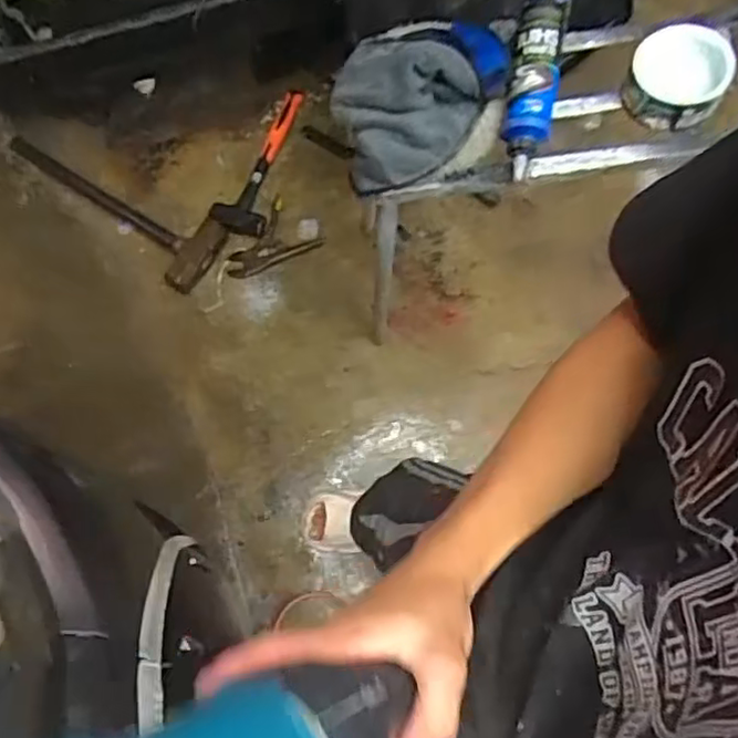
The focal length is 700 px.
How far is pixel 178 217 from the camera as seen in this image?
151.1 cm

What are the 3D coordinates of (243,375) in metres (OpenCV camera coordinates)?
(-0.262, 0.016, 1.430)

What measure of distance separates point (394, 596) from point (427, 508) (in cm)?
38.0

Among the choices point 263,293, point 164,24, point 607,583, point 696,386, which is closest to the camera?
point 696,386

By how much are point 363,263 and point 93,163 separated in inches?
25.56

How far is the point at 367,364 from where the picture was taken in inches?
57.33

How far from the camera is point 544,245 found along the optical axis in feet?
5.258

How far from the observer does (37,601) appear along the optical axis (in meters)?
0.470

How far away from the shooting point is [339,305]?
1518mm

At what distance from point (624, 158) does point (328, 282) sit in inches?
26.93

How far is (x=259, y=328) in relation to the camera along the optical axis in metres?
1.481

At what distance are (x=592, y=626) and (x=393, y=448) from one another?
101.9 cm

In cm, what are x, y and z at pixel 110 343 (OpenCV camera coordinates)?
(-60.9, -5.9, 158.8)

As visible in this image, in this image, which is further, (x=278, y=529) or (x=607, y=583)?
(x=278, y=529)

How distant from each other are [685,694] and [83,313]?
1.488 m

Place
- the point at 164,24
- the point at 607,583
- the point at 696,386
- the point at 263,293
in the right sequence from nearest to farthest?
the point at 696,386 → the point at 607,583 → the point at 164,24 → the point at 263,293

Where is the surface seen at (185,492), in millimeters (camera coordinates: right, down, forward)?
(-363, 245, 1334)

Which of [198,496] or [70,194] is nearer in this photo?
[198,496]

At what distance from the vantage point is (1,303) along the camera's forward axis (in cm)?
149.5

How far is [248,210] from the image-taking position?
5.074 ft

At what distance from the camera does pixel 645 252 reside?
437 millimetres

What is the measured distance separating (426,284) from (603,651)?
46.03 inches

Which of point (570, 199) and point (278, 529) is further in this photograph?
point (570, 199)
